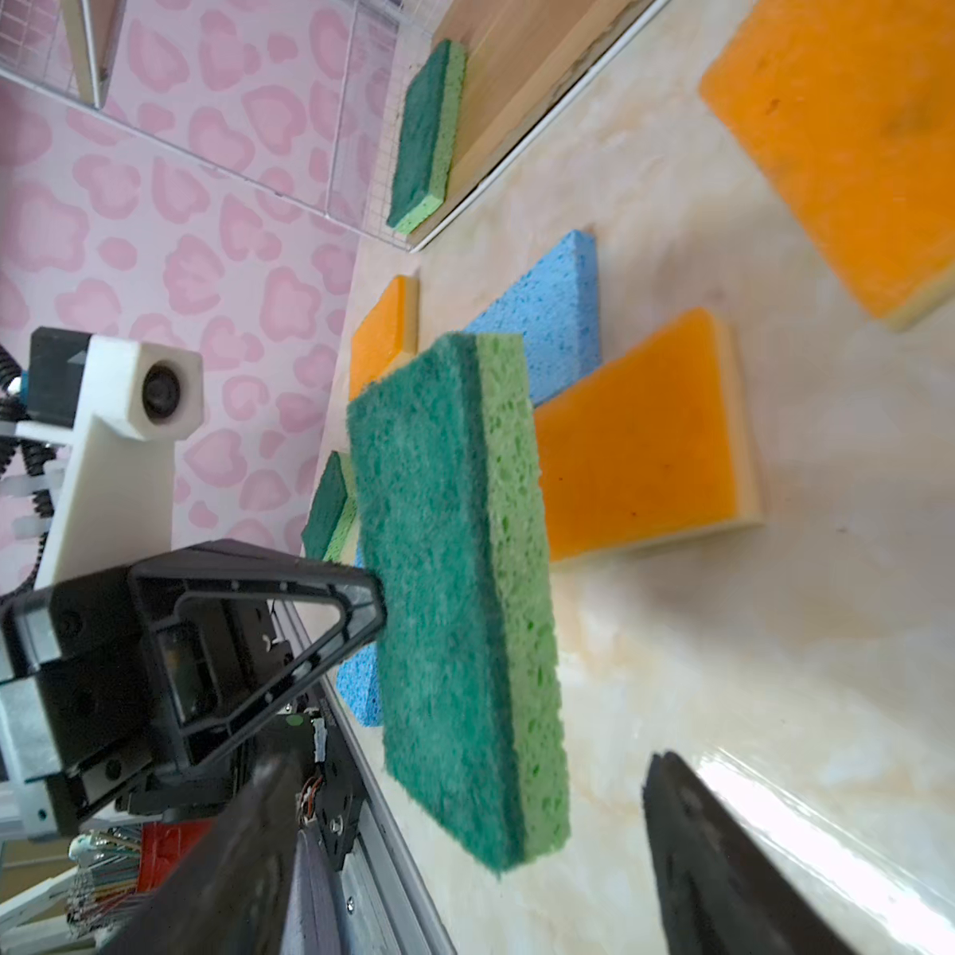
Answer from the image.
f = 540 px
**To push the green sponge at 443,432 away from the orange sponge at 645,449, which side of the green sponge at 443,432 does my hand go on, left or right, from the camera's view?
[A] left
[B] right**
B

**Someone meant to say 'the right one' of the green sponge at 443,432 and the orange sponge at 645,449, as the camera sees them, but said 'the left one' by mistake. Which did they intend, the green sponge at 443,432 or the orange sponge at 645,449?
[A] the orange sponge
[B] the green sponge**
A

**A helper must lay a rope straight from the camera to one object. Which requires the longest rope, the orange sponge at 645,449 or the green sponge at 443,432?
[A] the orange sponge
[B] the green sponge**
A

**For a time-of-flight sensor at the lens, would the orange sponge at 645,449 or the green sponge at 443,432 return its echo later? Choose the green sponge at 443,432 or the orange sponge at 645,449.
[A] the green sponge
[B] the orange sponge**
B

